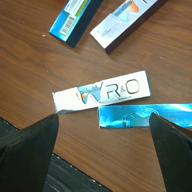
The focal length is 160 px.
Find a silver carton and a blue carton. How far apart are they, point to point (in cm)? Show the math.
Silver carton: pixel (102, 95), depth ≈ 29.6 cm
Blue carton: pixel (178, 114), depth ≈ 25.5 cm
Gap across the image ≈ 12.8 cm
Depth gap = 29.6 - 25.5 = 4.1 cm
Distance = sqrt(gap across the image^2 + depth gap^2) = sqrt(12.8^2 + 4.1^2) = 13.4 cm
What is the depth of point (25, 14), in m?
0.40
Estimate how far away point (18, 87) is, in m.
0.39
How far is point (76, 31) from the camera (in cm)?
33.2
